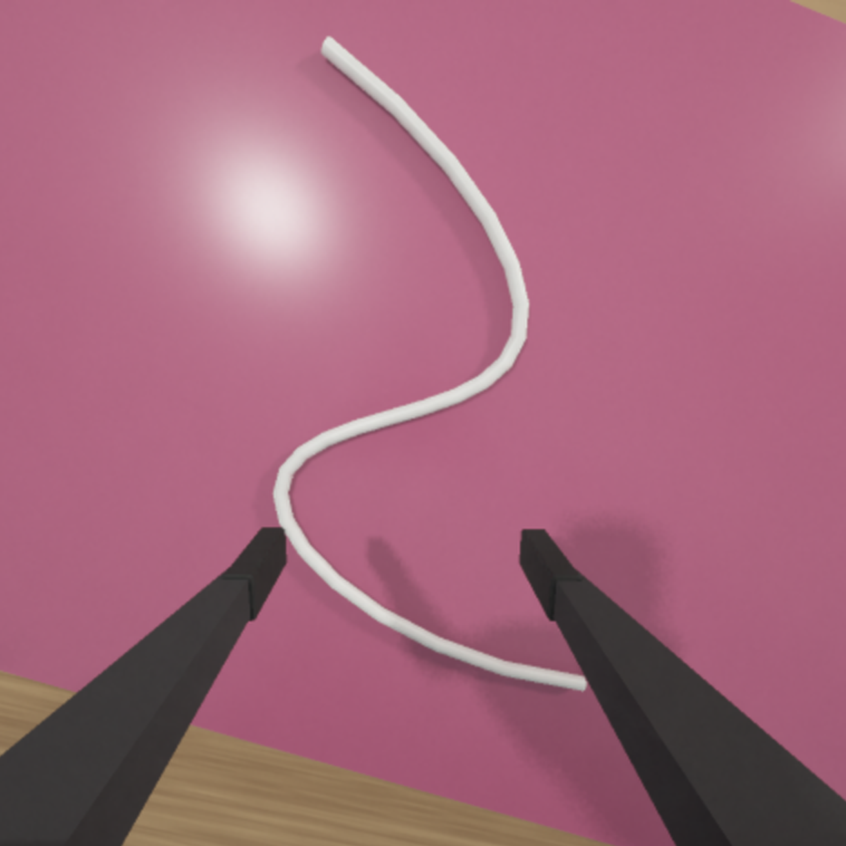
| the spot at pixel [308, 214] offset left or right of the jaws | 4.0 centimeters to the left. |
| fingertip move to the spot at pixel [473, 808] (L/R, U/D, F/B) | 3.7 centimeters to the right / 18.4 centimeters down / 6.5 centimeters forward. |
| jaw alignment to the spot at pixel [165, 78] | 9.4 centimeters to the left / 16.4 centimeters up. |
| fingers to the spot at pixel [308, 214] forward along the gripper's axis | 7.4 centimeters. |
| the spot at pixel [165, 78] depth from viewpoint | 17.2 centimeters. |
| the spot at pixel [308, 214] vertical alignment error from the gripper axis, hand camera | 11.4 centimeters up. |
